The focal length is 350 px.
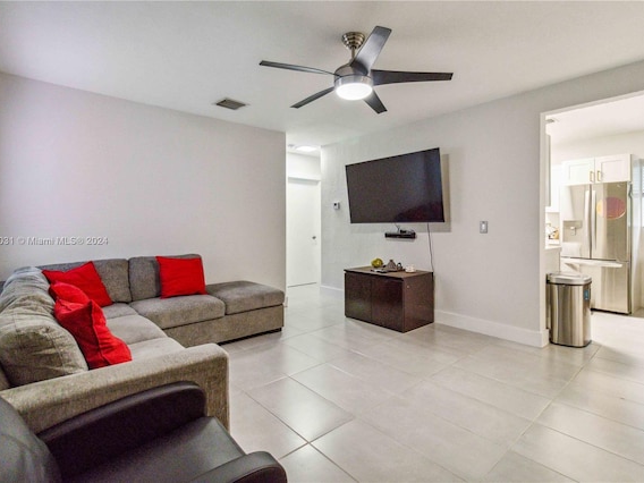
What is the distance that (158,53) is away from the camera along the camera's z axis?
2.64m

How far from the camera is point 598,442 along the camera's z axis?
73.9 inches

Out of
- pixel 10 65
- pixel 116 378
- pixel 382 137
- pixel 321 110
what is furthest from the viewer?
pixel 382 137

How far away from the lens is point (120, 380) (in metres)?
1.38

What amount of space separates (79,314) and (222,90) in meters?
2.50

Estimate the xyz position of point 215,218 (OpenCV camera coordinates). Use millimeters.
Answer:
(-1336, -294, 4377)

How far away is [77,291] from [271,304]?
5.99ft

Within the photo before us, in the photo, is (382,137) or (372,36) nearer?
(372,36)

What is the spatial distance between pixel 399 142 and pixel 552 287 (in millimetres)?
2503

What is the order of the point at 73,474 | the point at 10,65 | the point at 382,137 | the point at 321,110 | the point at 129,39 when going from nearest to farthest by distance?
the point at 73,474, the point at 129,39, the point at 10,65, the point at 321,110, the point at 382,137

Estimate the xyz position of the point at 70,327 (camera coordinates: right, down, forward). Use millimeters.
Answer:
(-1198, 408, 1663)

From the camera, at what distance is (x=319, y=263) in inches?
282

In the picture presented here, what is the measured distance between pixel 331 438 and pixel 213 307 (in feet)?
6.06

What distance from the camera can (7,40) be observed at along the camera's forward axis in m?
2.48

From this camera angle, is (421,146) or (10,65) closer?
(10,65)

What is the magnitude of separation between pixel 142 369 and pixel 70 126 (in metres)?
3.05

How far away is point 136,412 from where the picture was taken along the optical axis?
4.16ft

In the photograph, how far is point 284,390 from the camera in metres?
2.53

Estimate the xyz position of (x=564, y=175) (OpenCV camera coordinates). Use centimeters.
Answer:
(367, -101, 520)

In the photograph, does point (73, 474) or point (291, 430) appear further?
point (291, 430)

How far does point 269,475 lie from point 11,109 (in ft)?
12.6

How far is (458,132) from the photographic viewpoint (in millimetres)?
3996

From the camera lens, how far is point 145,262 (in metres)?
3.64
